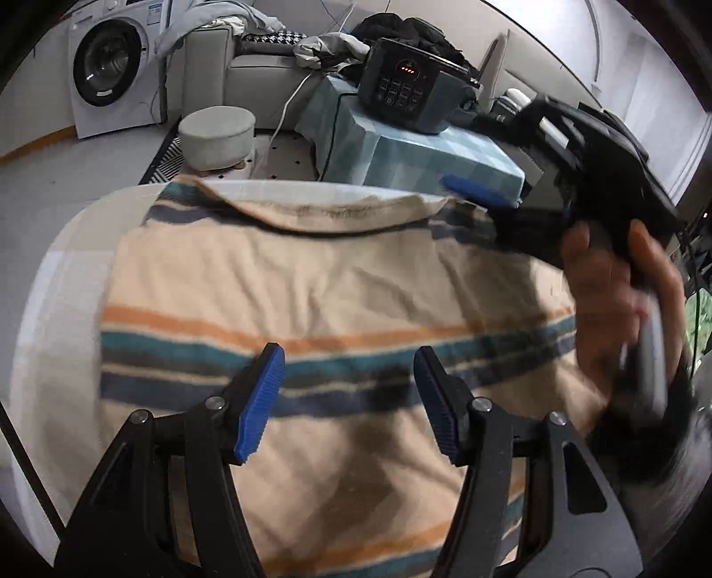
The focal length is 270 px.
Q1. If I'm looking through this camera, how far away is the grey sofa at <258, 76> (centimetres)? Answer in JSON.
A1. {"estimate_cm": 91.0}

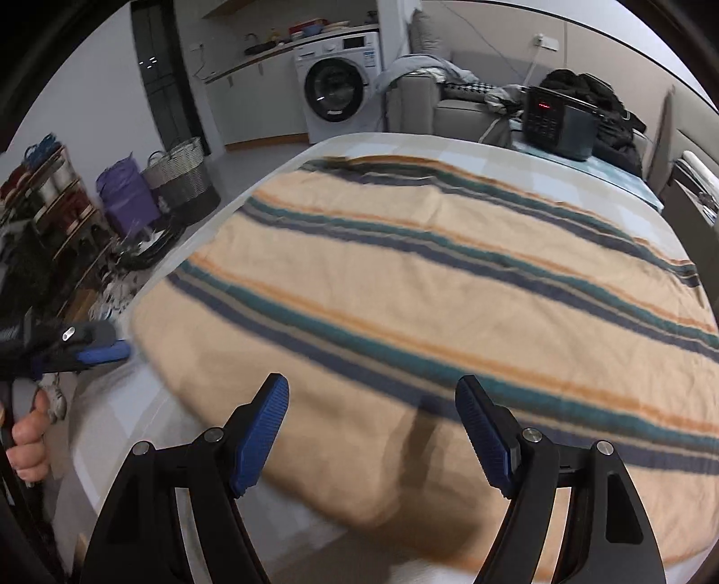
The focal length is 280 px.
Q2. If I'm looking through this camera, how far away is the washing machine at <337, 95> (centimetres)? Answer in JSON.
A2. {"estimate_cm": 150.1}

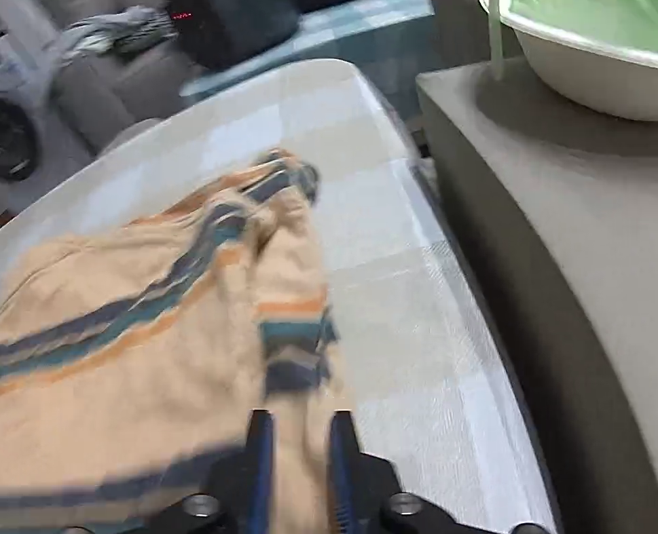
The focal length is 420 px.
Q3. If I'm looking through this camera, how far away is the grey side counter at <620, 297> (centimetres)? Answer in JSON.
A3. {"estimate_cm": 10.3}

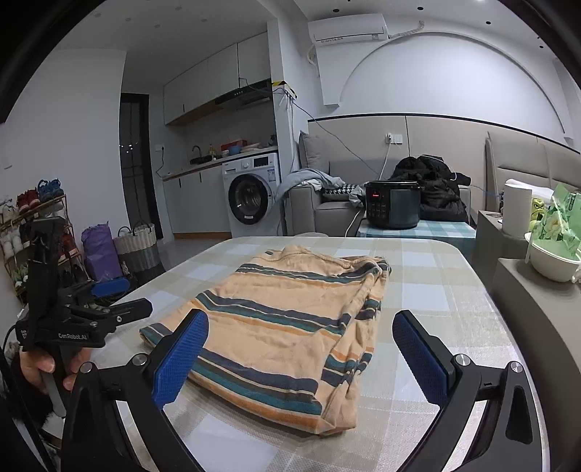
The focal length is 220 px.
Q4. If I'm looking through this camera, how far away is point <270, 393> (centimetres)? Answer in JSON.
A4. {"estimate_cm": 15.5}

